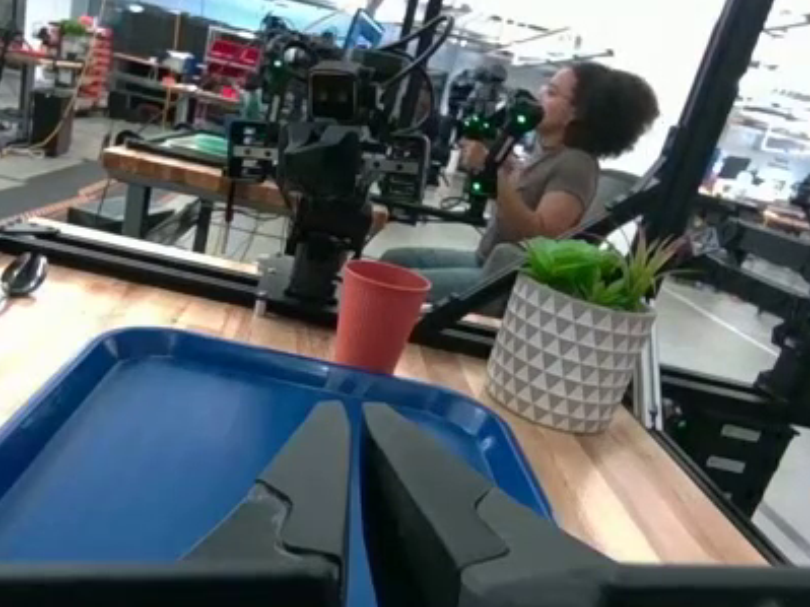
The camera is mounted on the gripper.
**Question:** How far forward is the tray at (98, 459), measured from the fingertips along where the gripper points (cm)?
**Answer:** Around 26.3 cm to go.

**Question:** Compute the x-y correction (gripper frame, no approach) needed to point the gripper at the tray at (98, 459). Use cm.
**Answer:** Move the gripper 14.4 cm to the left and 16.7 cm down.

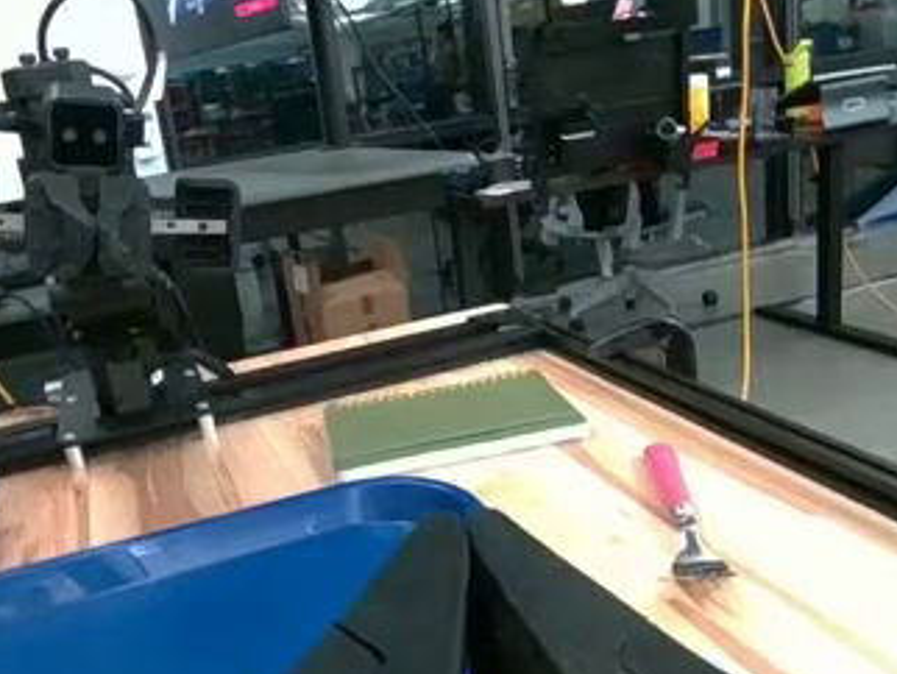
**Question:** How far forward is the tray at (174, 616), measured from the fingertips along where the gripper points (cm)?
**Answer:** Around 30.3 cm to go.

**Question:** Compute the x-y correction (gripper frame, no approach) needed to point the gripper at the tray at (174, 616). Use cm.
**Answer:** Move the gripper 12.1 cm to the left and 22.2 cm down.

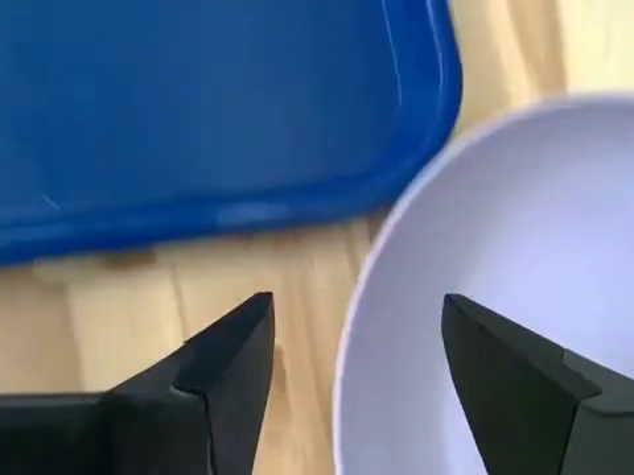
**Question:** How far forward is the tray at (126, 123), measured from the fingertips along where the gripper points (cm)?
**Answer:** Around 8.0 cm to go.

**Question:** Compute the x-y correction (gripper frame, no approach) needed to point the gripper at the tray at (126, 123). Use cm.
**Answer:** Move the gripper 9.3 cm to the left and 4.2 cm up.

